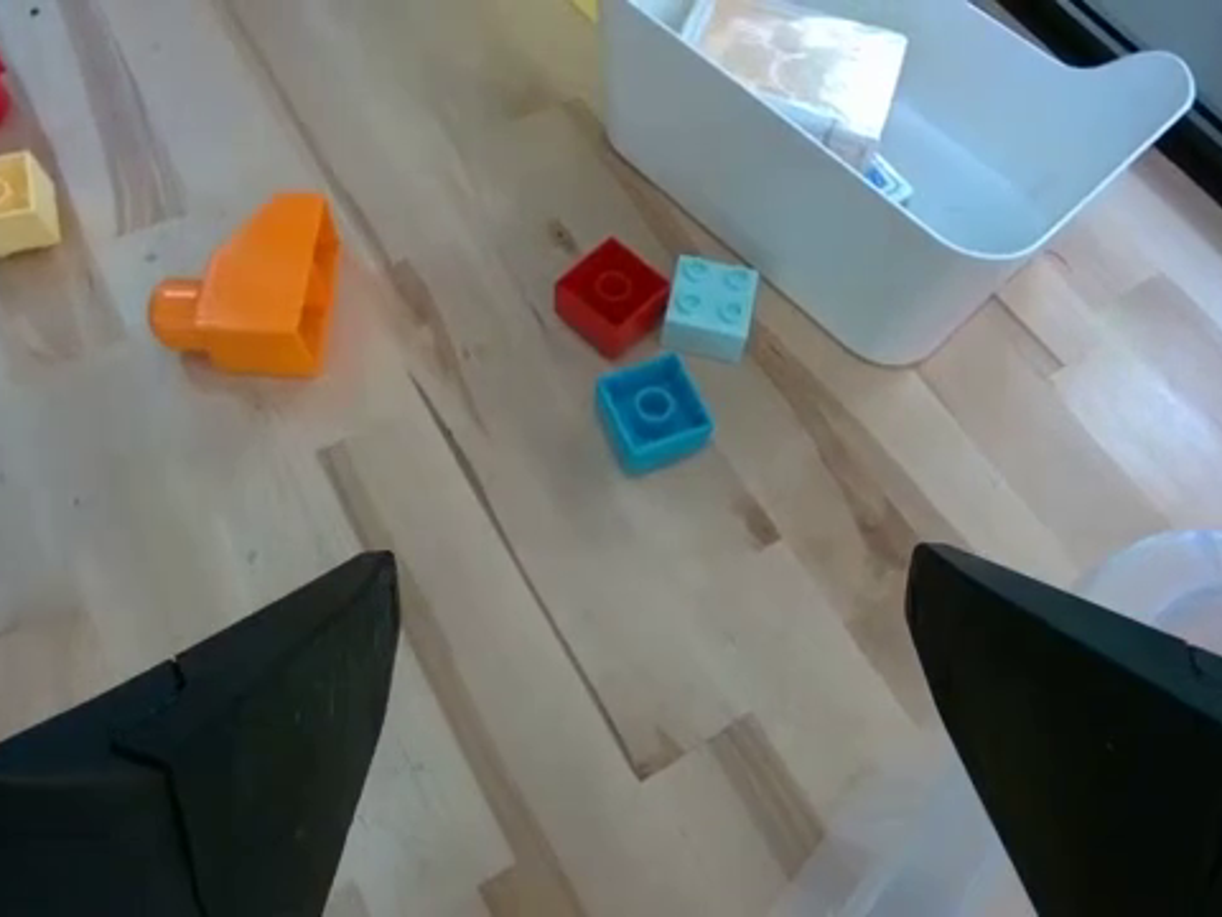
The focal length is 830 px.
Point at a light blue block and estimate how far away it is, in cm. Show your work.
Pixel: (714, 289)
Opposite edges: (700, 355), (721, 266)
Size in pixels = √((721 - 700)² + (355 - 266)²) = 91 px
True size ≈ 3.5 cm
Depth = focal length · true size / size in pixels = 830 · 3.5 / 91 = 31.9 cm
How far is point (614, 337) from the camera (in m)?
0.309
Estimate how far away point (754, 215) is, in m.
0.319
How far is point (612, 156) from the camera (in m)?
0.368
